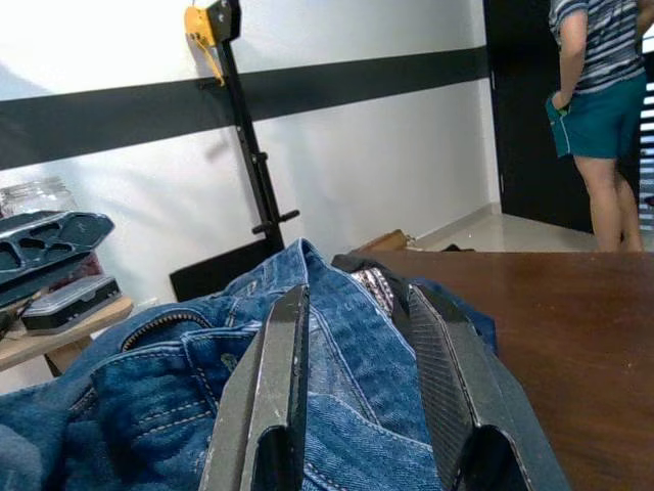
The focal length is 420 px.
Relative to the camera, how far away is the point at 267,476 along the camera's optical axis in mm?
66

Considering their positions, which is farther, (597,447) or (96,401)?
(597,447)

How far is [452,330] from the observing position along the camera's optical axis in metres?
0.085

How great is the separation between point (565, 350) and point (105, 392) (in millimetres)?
391

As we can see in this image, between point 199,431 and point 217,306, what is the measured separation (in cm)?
8.3

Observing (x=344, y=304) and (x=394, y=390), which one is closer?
(x=394, y=390)

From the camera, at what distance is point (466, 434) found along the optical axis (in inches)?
2.67

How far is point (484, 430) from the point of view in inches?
2.63

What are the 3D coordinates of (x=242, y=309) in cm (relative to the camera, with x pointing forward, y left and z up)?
(23.5, 4.6, -3.8)

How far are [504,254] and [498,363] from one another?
0.614 meters

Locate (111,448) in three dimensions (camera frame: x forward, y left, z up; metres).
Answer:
(0.151, 0.077, -0.075)

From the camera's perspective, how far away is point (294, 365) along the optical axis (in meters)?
0.078

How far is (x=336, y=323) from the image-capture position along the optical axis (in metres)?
0.232

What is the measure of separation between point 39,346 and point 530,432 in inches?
27.58

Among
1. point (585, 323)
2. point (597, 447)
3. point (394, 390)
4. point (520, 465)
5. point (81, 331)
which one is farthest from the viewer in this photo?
point (81, 331)

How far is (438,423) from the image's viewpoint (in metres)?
0.081

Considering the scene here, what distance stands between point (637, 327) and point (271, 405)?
0.456 m

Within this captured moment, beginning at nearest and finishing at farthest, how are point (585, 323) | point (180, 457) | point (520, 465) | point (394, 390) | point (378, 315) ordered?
1. point (520, 465)
2. point (180, 457)
3. point (394, 390)
4. point (378, 315)
5. point (585, 323)

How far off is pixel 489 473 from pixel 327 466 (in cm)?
9.1

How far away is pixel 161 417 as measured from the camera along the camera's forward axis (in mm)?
155

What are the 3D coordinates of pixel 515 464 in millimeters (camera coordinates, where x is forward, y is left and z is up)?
(62, -29, -33)

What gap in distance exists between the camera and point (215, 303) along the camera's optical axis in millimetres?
236

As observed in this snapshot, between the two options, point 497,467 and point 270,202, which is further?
point 270,202
